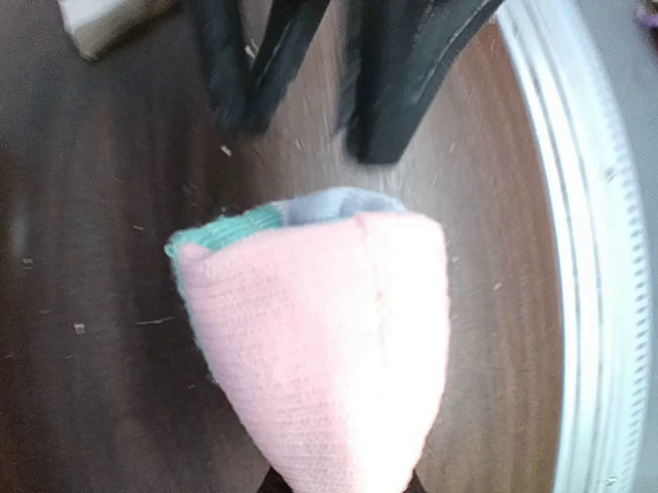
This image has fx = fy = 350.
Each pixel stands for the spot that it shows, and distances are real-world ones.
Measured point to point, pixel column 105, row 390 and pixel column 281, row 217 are 14 centimeters apart.
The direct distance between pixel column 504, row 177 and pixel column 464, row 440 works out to 16 centimeters.
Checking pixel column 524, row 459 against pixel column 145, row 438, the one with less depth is pixel column 145, row 438.
